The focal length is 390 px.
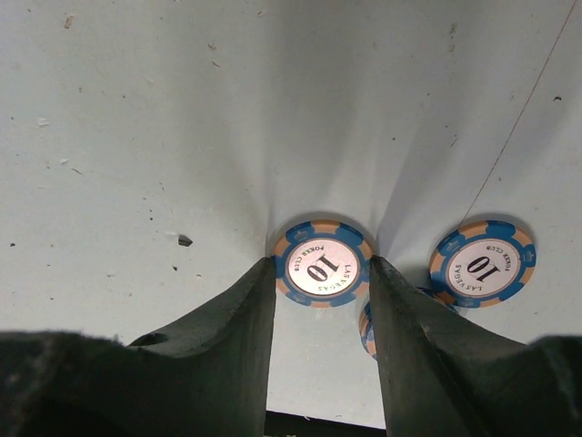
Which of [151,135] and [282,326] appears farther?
[282,326]

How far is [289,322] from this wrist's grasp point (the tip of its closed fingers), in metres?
0.04

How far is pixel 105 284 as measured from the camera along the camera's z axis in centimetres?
16.4

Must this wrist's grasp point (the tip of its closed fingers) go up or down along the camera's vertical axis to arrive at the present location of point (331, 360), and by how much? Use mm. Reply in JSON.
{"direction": "down", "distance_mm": 47}

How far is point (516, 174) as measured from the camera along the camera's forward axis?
126 mm

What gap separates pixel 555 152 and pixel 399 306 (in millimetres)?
80

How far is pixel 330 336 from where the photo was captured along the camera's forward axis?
170mm

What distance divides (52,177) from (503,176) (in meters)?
0.15

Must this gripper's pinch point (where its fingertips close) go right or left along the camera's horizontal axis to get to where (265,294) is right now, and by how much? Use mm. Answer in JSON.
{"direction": "left", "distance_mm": 19}

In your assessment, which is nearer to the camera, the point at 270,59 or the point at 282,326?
the point at 270,59

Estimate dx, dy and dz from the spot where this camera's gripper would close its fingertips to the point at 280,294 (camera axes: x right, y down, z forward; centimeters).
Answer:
(-1.6, 1.3, 1.1)

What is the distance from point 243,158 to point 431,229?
72 millimetres

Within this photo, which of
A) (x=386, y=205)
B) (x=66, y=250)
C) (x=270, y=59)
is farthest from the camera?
(x=66, y=250)

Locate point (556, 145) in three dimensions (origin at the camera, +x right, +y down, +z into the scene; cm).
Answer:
(8.6, -2.4, 12.0)

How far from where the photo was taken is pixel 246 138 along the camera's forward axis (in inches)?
5.03

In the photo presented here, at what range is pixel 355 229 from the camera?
14.2 cm

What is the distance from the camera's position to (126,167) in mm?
136

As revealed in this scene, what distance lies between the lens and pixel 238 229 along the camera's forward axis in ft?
0.48

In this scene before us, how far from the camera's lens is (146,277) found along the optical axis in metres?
0.16

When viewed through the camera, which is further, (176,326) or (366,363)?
(366,363)

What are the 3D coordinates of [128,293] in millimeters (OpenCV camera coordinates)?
(-66, 31, 165)

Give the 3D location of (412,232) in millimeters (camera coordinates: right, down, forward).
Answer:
(45, 5, 141)

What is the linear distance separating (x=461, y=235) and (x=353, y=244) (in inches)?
1.55

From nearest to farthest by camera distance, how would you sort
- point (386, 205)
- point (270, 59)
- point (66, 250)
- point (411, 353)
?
point (411, 353) < point (270, 59) < point (386, 205) < point (66, 250)

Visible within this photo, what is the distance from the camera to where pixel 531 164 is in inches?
4.87
